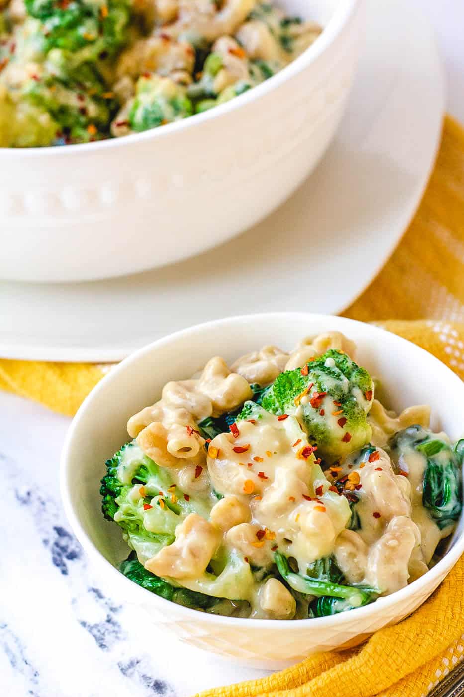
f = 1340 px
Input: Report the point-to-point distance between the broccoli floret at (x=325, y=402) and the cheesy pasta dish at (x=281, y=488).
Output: approx. 3.4 cm
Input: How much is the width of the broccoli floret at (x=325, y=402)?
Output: approx. 3.3 cm
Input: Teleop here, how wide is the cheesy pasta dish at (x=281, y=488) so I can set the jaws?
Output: approx. 10.9 cm
